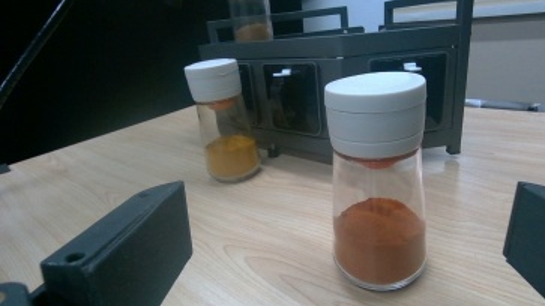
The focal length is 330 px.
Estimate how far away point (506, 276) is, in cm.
24.3
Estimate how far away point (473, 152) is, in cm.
44.2
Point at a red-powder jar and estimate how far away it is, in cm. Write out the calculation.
Position in the image: (379, 182)
Edges: (332, 181), (422, 181)
Apparent span = 422 - 332 = 90 px
True span ~ 6.1 cm
Depth = focal length * true span / apparent span = 330 * 6.1 / 90 = 22.4 cm
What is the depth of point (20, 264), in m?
0.317
